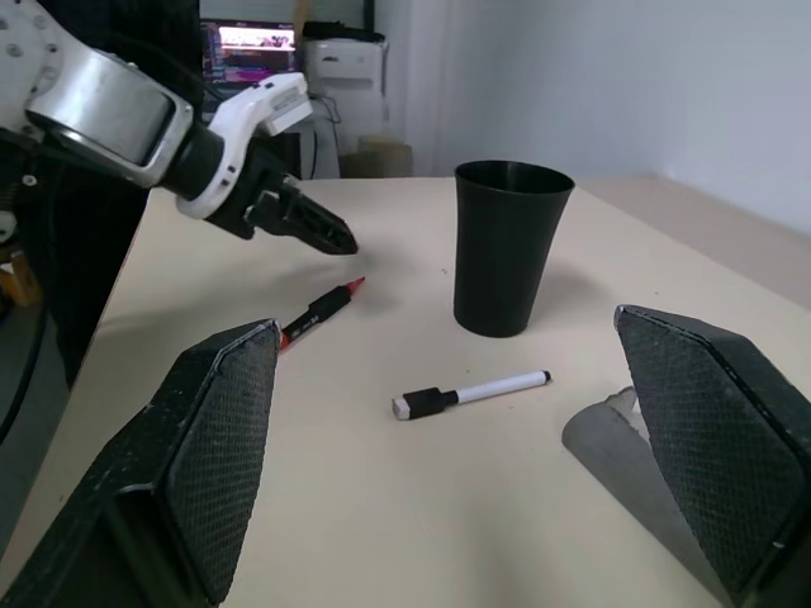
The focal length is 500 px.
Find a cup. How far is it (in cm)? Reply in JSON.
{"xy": [497, 246], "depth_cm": 32.7}
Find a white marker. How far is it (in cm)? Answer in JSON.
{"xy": [428, 402], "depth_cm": 29.1}
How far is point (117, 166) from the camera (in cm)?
26.5
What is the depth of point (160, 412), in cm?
6.4
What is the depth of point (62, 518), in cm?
5.4
